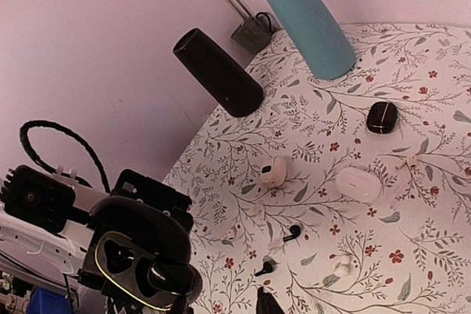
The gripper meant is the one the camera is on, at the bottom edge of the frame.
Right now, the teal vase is forty-four centimetres from the gripper tips.
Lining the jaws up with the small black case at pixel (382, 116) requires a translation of twenty-three centimetres right and one centimetre up.
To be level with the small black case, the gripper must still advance twenty-seven centimetres.
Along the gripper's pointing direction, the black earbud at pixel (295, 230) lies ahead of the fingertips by twenty-two centimetres.
